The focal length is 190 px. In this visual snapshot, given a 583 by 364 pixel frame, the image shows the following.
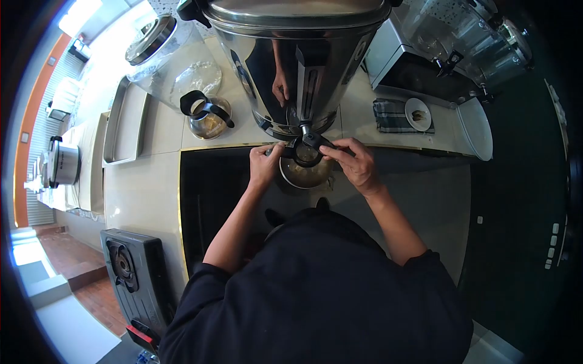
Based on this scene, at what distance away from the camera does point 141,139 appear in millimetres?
615

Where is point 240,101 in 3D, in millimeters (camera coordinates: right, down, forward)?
(-198, -314, 616)

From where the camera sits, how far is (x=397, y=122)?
60.9 cm

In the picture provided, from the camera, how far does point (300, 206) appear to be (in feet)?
4.98

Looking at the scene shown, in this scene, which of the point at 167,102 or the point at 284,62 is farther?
the point at 167,102

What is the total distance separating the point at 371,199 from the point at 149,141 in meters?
0.87

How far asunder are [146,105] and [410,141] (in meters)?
1.17

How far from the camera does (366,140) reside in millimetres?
630

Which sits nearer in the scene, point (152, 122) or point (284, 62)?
point (284, 62)

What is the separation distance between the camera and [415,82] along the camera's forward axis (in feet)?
1.90

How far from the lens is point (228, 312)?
20.0 cm

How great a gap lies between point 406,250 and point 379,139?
42.1 cm

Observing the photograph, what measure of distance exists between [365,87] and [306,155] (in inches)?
15.74

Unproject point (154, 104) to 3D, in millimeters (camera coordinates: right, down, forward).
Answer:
(-634, -375, 609)

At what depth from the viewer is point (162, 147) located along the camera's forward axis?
2.001ft

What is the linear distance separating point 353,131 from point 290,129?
0.740 feet

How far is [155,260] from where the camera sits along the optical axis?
0.53 m

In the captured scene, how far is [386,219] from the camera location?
15.18 inches

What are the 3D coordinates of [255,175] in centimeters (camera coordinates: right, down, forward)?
(-9.4, -2.7, 44.2)

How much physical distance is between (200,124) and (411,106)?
80.1 cm

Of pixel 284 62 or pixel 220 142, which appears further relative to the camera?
pixel 220 142
